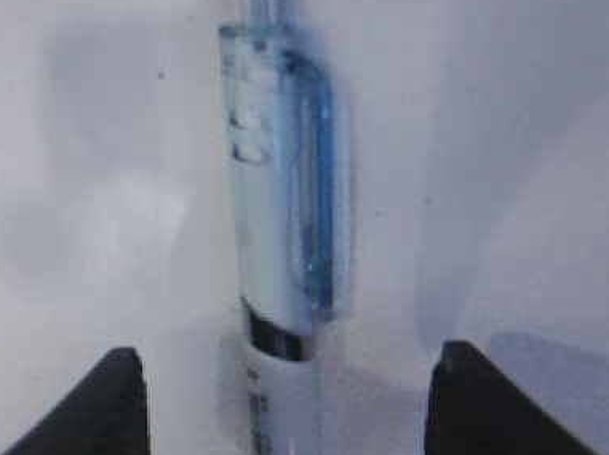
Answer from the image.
1. how far is the light blue pen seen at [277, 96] in front of gripper along the direction its pointing
Use mm.
Approx. 8 mm
2. Compute the x-y correction (end-effector frame, no approach) needed to point the gripper at the light blue pen. Use mm.
Left: 0 mm and up: 41 mm
